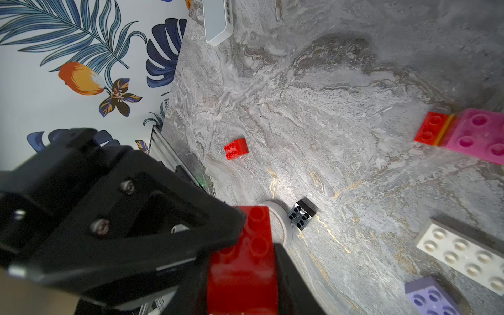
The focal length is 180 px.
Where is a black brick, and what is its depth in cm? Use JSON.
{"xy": [301, 215], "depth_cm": 28.1}
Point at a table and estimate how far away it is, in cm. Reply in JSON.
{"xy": [327, 122], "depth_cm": 27.1}
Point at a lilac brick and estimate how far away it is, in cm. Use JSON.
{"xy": [430, 298], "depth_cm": 19.3}
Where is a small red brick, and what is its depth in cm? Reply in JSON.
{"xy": [235, 148], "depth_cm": 37.2}
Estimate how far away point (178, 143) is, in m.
0.55
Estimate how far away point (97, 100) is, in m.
0.51
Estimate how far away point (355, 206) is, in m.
0.25
